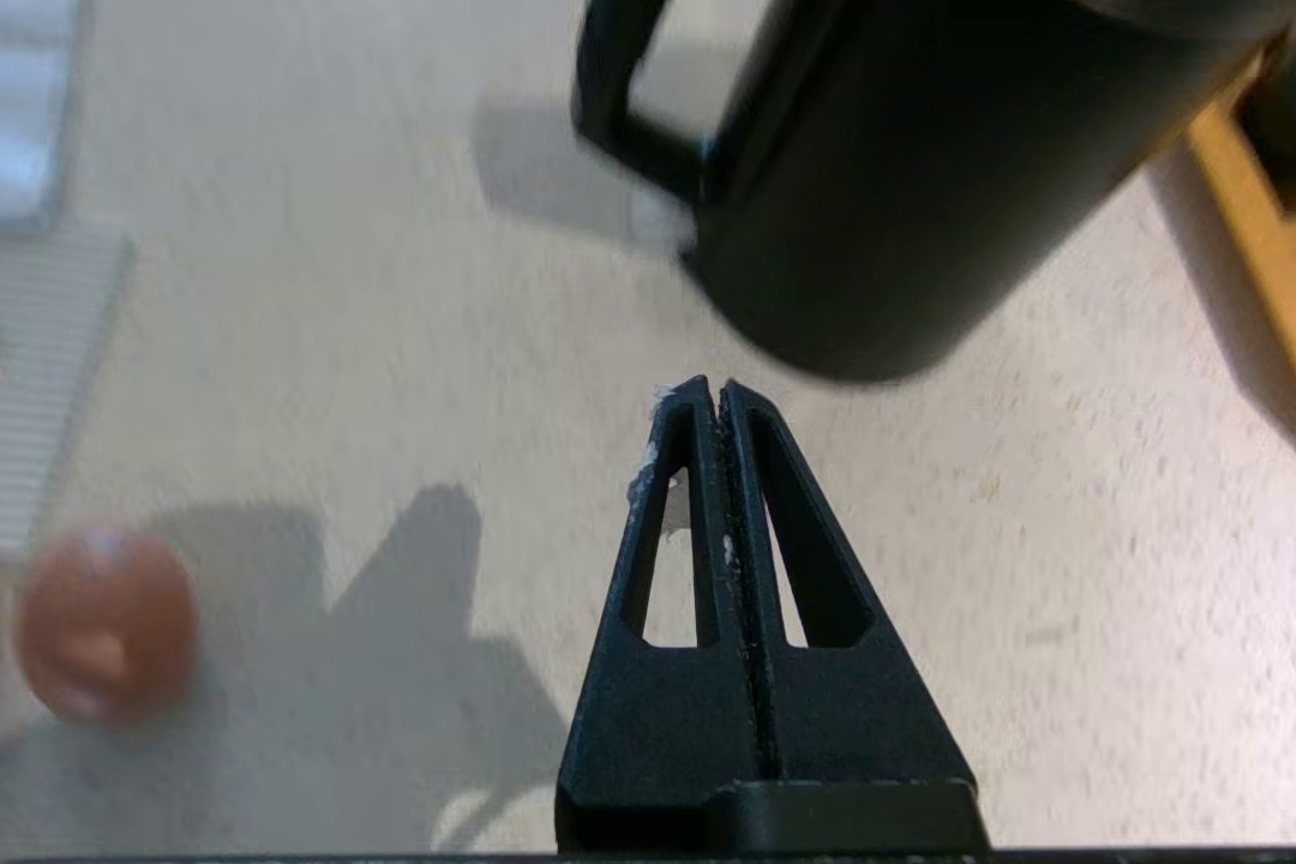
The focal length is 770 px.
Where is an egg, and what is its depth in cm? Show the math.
Pixel: (106, 610)
Edges: (106, 527), (106, 724)
Apparent span = 724 - 527 = 197 px
True span ~ 5.8 cm
Depth = focal length * true span / apparent span = 770 * 5.8 / 197 = 22.7 cm
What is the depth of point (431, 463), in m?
0.283
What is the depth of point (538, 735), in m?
0.259
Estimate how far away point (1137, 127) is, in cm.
19.6
